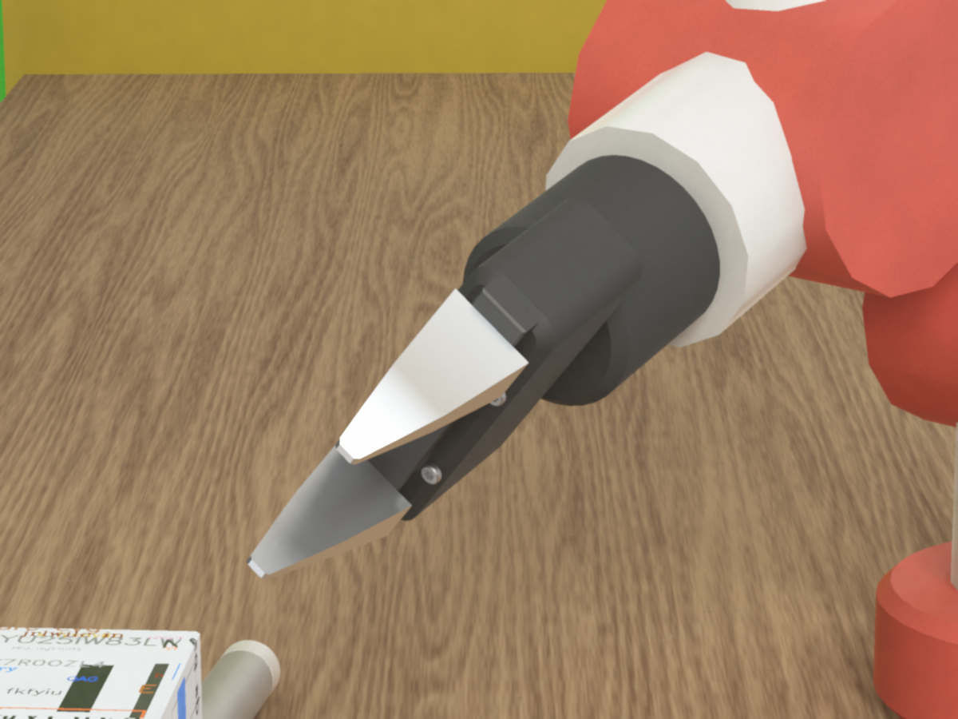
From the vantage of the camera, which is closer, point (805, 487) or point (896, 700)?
point (896, 700)

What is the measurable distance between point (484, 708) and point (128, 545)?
0.192m

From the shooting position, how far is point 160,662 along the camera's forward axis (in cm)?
71.9

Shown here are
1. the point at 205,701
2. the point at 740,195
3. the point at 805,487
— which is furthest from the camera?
the point at 805,487

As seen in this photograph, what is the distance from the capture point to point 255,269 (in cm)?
144.9

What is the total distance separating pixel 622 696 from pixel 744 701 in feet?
0.115

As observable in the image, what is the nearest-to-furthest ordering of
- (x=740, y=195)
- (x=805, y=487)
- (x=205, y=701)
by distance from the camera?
(x=740, y=195)
(x=205, y=701)
(x=805, y=487)

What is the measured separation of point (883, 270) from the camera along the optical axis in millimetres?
804

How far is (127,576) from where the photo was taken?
102.8cm

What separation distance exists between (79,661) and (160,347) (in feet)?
1.966

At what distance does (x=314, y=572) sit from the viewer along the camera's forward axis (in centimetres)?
103.2

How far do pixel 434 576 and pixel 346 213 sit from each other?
559 mm

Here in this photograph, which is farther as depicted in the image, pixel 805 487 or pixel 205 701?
pixel 805 487

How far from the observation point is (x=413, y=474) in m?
0.736

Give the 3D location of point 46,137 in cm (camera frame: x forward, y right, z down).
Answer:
(176.1, -23.8, -12.2)

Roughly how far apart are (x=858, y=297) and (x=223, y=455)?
1.158ft

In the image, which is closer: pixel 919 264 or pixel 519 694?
pixel 919 264

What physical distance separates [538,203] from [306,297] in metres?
0.644

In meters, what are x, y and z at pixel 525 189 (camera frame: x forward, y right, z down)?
(1.620, 0.024, -0.086)

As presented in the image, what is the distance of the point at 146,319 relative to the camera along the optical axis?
1.360 metres

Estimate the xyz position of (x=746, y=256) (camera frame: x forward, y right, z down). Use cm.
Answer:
(77.0, 6.5, -2.5)

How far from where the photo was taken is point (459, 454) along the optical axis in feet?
2.403

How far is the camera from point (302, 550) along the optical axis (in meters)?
0.717
